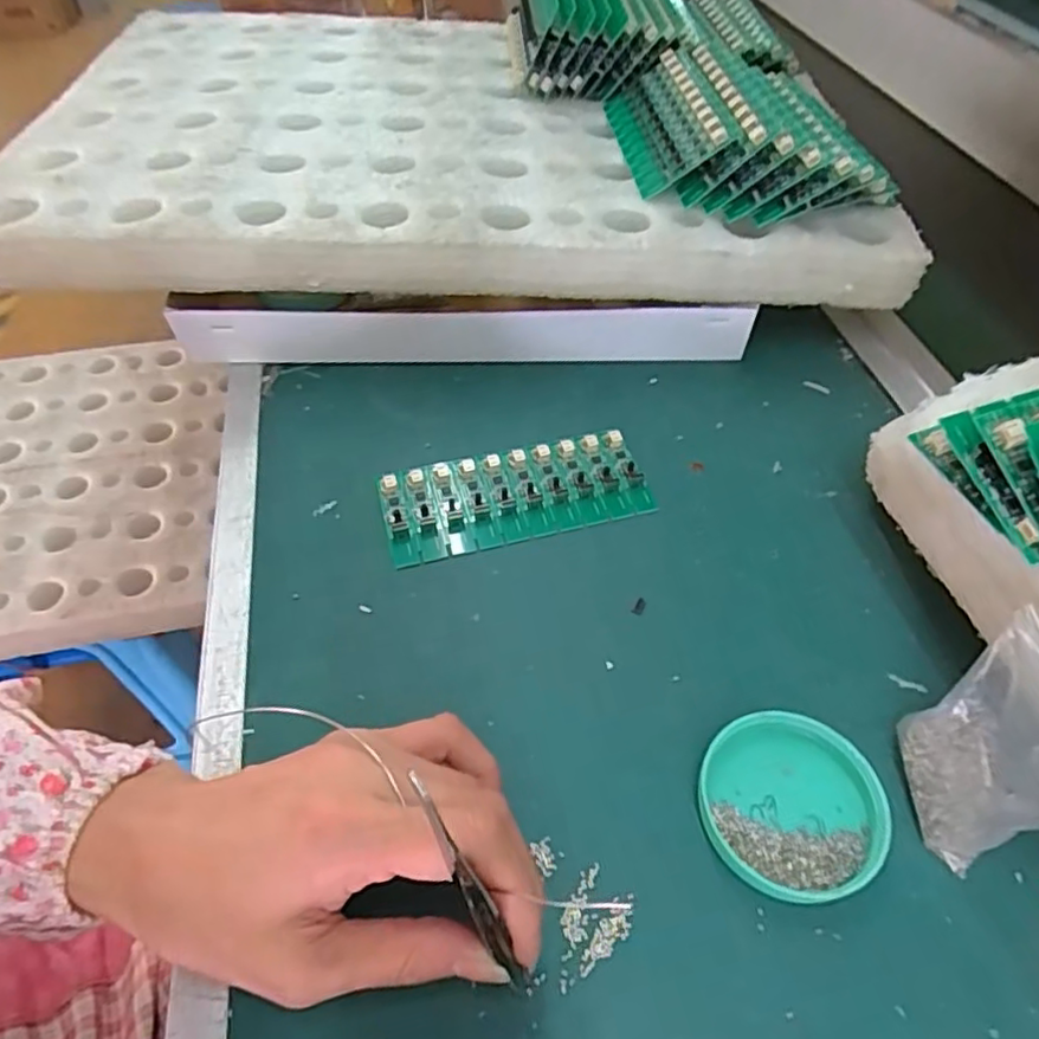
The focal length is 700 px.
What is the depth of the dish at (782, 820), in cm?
26.8
